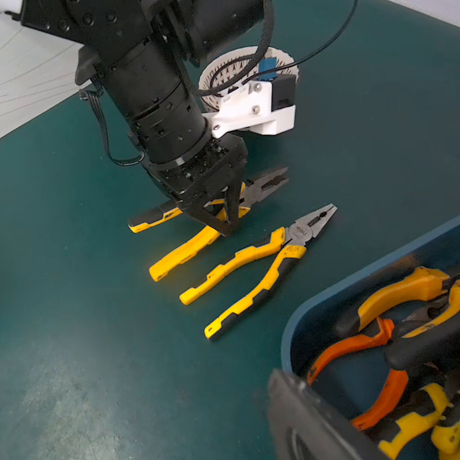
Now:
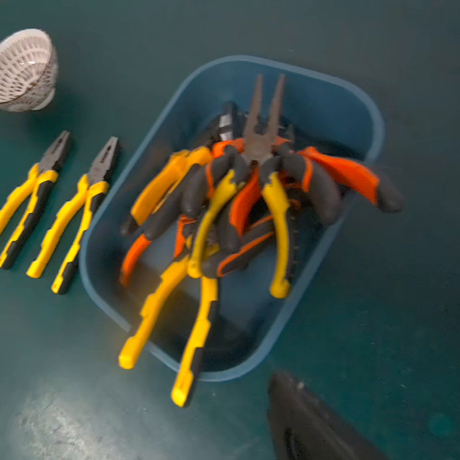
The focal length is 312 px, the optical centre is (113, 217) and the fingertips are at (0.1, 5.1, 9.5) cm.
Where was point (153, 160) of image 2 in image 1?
[398, 266]
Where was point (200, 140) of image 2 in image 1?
out of view
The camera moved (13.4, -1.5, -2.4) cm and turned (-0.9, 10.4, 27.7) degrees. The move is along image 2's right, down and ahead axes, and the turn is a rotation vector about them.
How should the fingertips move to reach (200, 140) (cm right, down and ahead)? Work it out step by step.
Same point in image 1: out of view, so can't triangulate
Depth by eye ≈ 31.6 cm
Right of the camera ≈ 8.8 cm
Down from the camera ≈ -7.3 cm
From the fingertips = (right, down, depth) - fingertips = (8.8, -7.3, 31.6) - (0.1, 5.1, 9.5) = (8.7, -12.4, 22.1) cm
Between the fingers? no
